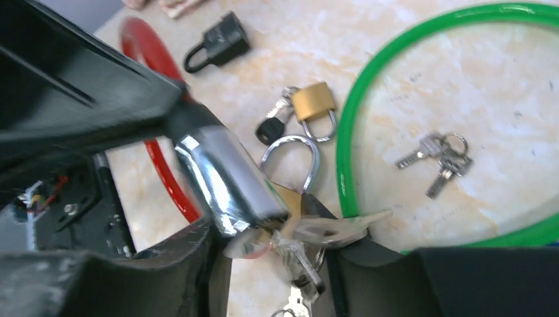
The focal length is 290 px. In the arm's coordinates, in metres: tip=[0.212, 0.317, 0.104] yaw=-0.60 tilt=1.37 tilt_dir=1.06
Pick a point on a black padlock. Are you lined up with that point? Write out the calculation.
Black padlock: pixel (220, 43)
Where the gripper would land if lowered vertically: (272, 199)
Offset right in the image ≈ -0.094 m
Offset up in the image ≈ 0.224 m
Image right, in the arm's axes = (cos(yaw), sin(yaw)) = (cos(-0.60), sin(-0.60)) = (0.825, -0.565)
Image up, in the arm's axes = (-sin(yaw), cos(yaw)) = (0.565, 0.825)
Move = offset right × image right + offset up × image up = -0.094 × (0.825, -0.565) + 0.224 × (0.565, 0.825) = (0.049, 0.238) m
Goal = tip + move = (0.212, 0.317) + (0.049, 0.238) = (0.261, 0.555) m
Distance to move = √(0.049² + 0.238²) = 0.243 m
Lined up (within 0.02 m)? 0.243 ≥ 0.02, so no
